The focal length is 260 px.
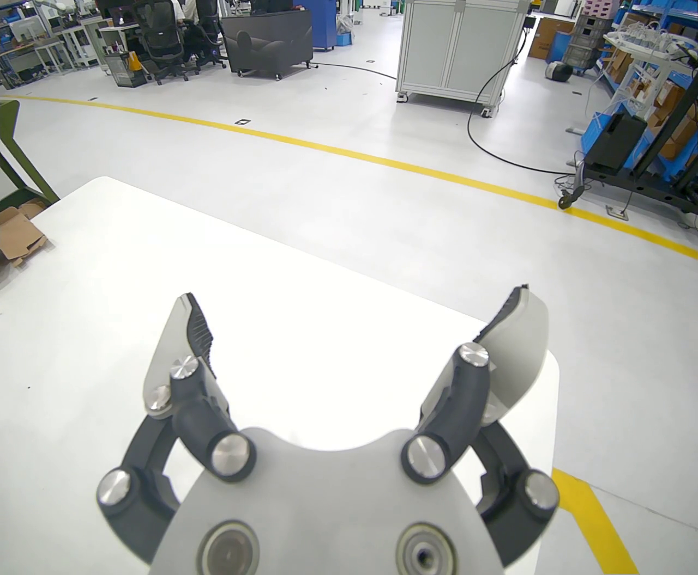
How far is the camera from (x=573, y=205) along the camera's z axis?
149.8 centimetres

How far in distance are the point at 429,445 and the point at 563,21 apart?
6.422 meters

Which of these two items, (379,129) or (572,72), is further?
(572,72)

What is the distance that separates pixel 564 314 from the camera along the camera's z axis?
103.2cm

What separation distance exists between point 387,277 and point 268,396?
92.6cm

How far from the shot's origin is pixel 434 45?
6.580 ft

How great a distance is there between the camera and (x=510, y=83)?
10.010ft

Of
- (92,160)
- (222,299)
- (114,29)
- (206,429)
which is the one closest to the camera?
(206,429)

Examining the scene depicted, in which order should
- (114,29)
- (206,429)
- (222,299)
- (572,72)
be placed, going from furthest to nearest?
(572,72)
(114,29)
(222,299)
(206,429)

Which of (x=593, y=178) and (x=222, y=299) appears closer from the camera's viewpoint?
(x=222, y=299)

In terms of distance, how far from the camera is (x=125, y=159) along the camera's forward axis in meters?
1.806

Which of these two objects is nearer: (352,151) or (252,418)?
(252,418)

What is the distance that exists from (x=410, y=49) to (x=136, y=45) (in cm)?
274.1

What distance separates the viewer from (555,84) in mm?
3161

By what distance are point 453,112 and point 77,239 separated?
2.866 metres

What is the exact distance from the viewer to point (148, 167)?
1733 mm

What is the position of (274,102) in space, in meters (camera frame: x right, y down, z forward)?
(-0.642, -1.672, 2.456)

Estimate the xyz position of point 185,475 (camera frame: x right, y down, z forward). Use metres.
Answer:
(-0.160, 0.207, 0.252)

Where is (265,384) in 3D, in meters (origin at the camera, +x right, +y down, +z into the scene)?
(-0.090, 0.131, 0.307)

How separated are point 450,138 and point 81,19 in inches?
150.53

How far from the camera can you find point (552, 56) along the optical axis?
380.1cm

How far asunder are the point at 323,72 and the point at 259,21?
87.1 centimetres

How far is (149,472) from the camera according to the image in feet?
0.217
